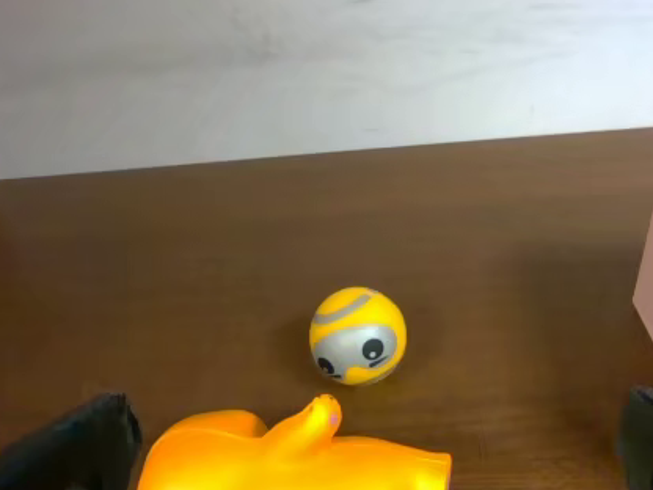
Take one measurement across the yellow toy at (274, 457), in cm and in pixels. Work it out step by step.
True span ≈ 13.2 cm
Endpoints: (148, 457), (449, 457)
Span in the image = 449 − 148 = 301 px
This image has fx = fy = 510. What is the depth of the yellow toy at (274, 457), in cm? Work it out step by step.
Distance = focal length × true span / span in the image = 510 × 13.2 / 301 = 22.4 cm
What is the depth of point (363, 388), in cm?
31.3
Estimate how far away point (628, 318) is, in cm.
34.2
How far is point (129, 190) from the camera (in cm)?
59.3
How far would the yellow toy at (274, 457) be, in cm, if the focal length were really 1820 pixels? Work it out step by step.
Distance = focal length × true span / span in the image = 1820 × 13.2 / 301 = 79.8 cm
